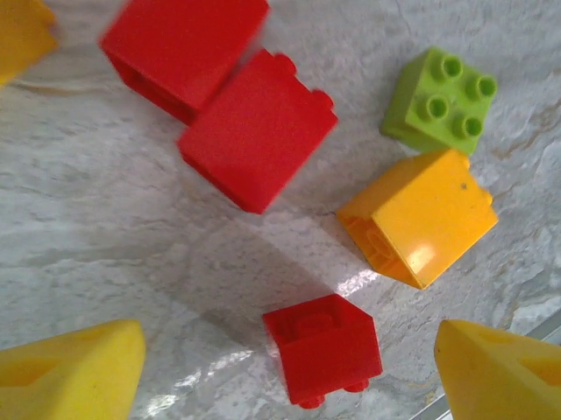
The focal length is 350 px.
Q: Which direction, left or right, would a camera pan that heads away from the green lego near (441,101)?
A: left
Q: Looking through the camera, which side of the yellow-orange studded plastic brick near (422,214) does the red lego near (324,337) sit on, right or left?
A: left
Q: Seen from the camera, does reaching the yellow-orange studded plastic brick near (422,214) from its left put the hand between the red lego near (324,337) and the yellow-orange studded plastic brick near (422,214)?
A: yes
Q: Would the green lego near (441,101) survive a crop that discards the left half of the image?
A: yes
